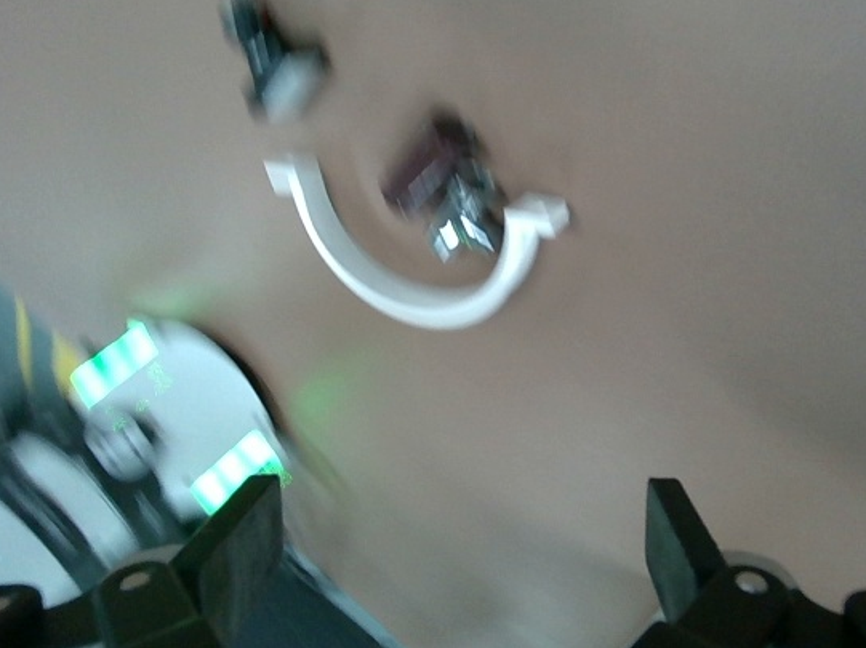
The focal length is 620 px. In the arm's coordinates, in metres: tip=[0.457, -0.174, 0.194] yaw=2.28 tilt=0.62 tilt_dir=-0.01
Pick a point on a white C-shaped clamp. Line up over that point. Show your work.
White C-shaped clamp: at (535, 218)
Going straight down, the gripper lands at: (646, 213)
Offset right in the image: about -0.055 m
Offset up in the image: about -0.006 m
Image right, in the arm's axes = (cos(yaw), sin(yaw)) = (cos(2.28), sin(2.28)) = (-0.651, 0.759)
Image up, in the arm's axes = (-sin(yaw), cos(yaw)) = (-0.759, -0.651)
Move = offset right * image right + offset up * image up = -0.055 * (-0.651, 0.759) + (-0.006) * (-0.759, -0.651) = (0.040, -0.038) m
Target = tip + move = (0.457, -0.174) + (0.040, -0.038) = (0.497, -0.212) m
Length of the move = sqrt(0.040^2 + (-0.038)^2) = 0.055 m
Already lined up (within 0.02 m)? 0.055 >= 0.02, so no
